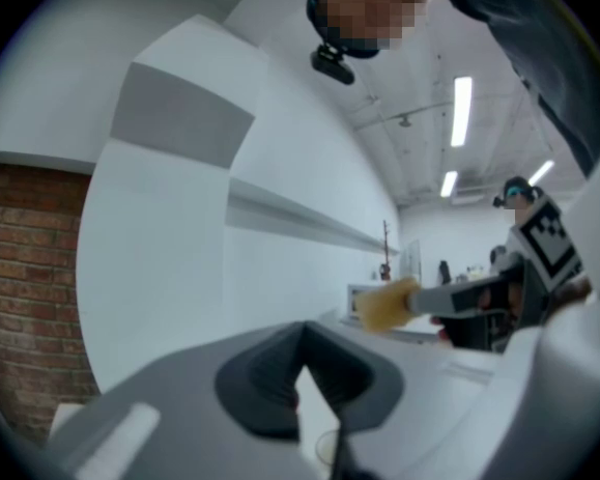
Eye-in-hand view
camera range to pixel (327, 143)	1.188 m.
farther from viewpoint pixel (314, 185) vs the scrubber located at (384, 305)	Pixel (314, 185).
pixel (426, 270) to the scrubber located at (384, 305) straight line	5.485 m.
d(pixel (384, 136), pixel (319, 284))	2.543 m.
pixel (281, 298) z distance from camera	0.839 m.
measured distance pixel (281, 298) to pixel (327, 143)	1.241 m.
